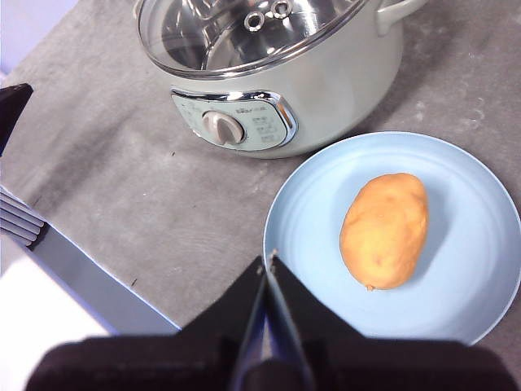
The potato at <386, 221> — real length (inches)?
It comes to about 3.6 inches.
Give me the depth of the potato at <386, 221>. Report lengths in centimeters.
It's roughly 26.7 centimeters from the lens.
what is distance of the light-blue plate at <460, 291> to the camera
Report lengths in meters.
It's roughly 0.282 meters from the lens.
